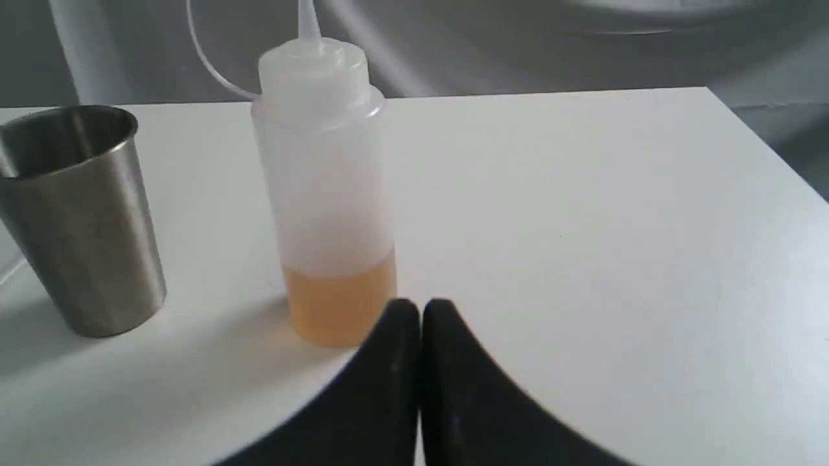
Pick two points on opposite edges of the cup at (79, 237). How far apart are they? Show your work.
Actual span ≈ 14.0 cm
Opposite edges: (58, 108), (97, 337)
Span in pixels = √((97 − 58)² + (337 − 108)²) = 232 px
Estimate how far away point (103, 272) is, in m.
0.34
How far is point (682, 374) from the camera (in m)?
0.35
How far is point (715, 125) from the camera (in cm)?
65.0
